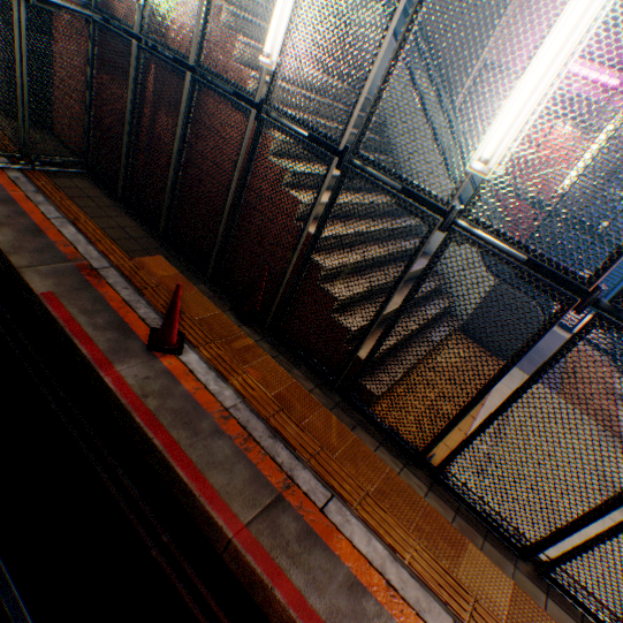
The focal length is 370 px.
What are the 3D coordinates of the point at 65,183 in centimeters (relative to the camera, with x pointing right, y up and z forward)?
(-435, 224, 638)

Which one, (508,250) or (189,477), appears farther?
(508,250)

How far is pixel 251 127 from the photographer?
14.9ft

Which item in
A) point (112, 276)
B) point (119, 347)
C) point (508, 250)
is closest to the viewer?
point (508, 250)

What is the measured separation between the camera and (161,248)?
5949 mm

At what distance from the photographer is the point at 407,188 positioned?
11.8ft

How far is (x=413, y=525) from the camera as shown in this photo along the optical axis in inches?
144

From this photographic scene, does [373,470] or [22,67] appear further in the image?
[22,67]

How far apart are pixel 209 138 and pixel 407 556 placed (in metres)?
5.64

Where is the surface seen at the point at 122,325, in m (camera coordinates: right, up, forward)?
(-2.25, -0.17, 4.25)

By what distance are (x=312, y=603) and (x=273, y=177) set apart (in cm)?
452

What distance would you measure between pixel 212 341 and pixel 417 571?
3262mm

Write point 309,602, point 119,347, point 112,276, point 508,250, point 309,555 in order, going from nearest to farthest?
point 309,602, point 309,555, point 508,250, point 119,347, point 112,276

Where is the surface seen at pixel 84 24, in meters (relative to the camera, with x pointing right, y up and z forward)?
(-3.64, 4.57, 5.95)

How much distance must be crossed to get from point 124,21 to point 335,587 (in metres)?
7.95

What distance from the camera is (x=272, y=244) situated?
15.5 feet

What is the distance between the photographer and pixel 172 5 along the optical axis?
5168mm

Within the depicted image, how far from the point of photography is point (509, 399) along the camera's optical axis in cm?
351

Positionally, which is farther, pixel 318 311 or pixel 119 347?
pixel 318 311

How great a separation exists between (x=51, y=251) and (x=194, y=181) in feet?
7.37

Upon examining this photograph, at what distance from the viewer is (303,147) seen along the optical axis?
165 inches

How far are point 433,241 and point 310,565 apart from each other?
6496 mm

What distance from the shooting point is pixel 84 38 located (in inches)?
255
